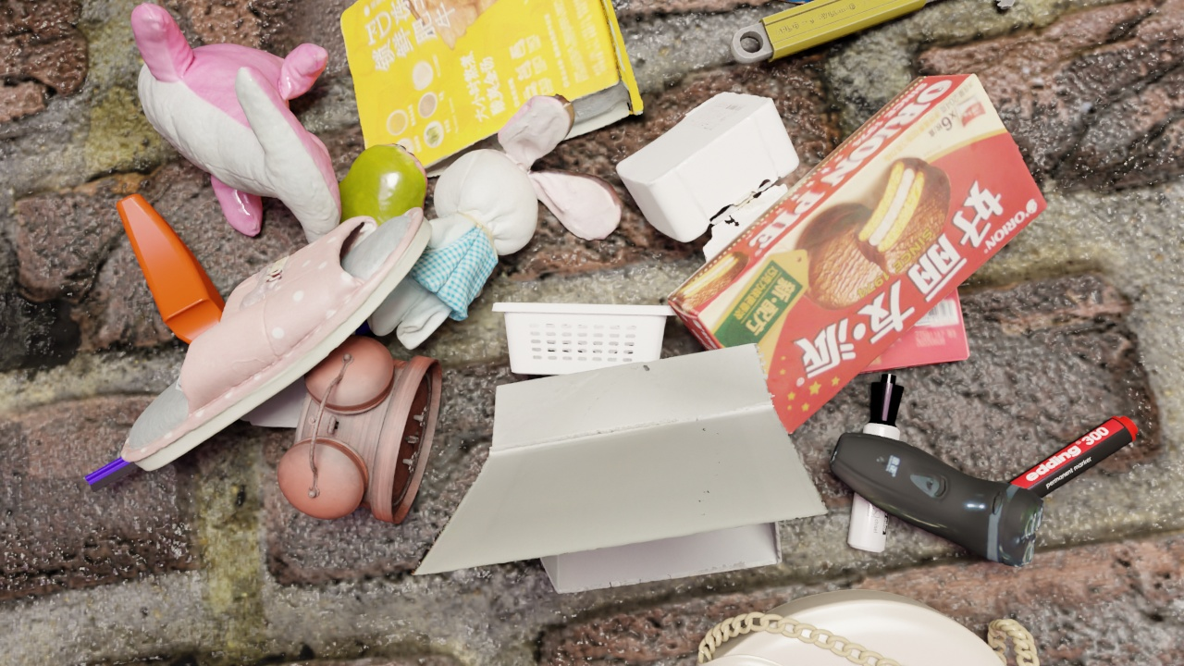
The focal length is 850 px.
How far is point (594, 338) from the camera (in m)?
0.594
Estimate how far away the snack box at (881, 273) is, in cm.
56.8
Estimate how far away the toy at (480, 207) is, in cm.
62.7
